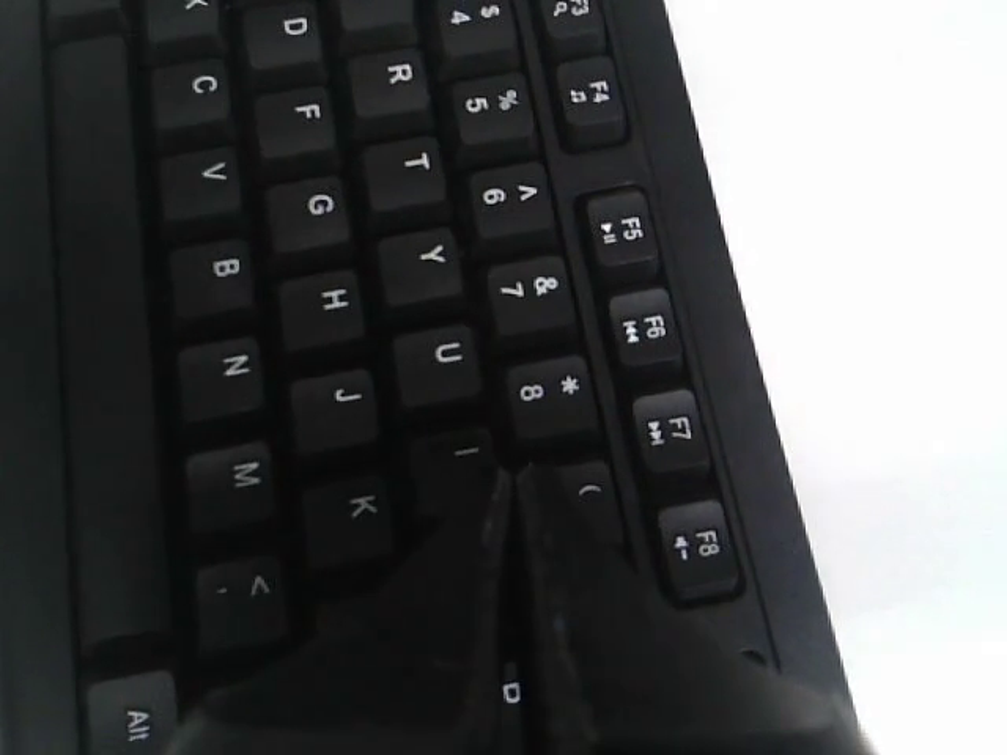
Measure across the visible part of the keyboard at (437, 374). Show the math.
Physical span ≈ 12.6 cm
Edges: (61, 377), (758, 372)
Span in the image = √((758 - 61)² + (377 - 372)²) = 697 px
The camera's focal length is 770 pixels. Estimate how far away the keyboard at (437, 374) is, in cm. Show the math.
Distance from the camera = focal length · physical span / span in the image = 770 · 12.6 / 697 = 13.9 cm
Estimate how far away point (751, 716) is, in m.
0.054
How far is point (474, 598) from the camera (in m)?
0.077
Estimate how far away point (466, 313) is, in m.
0.143
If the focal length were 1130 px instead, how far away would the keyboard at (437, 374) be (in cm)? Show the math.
Distance from the camera = focal length · physical span / span in the image = 1130 · 12.6 / 697 = 20.4 cm
